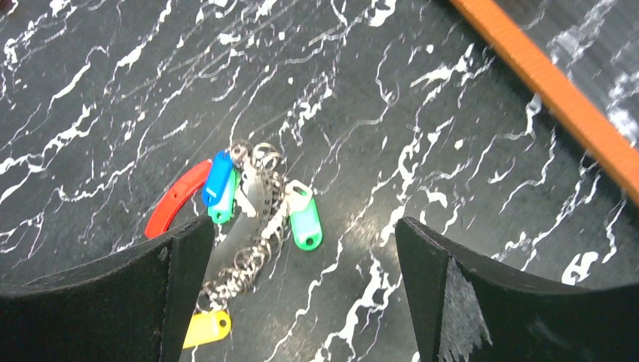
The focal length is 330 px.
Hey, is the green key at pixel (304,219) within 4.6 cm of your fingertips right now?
no
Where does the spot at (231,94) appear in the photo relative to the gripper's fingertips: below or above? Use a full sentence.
In the photo, the spot at (231,94) is above the gripper's fingertips.
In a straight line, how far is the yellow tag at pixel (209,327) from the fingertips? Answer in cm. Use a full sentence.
The gap from the gripper tips to the yellow tag at pixel (209,327) is around 16.0 cm.
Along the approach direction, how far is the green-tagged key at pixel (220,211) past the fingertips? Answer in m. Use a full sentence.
Projected onto the approach axis, the distance from the fingertips to the green-tagged key at pixel (220,211) comes to 0.077 m.
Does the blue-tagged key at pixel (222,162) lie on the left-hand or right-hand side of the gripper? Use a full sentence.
Relative to the end effector, the blue-tagged key at pixel (222,162) falls on the left.
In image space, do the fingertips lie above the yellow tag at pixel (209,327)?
Yes.
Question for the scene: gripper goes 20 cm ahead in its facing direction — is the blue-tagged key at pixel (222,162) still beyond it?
no
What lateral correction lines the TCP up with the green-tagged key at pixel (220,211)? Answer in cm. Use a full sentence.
The off-center distance of the green-tagged key at pixel (220,211) from the gripper centerline is 7.4 cm to the left.
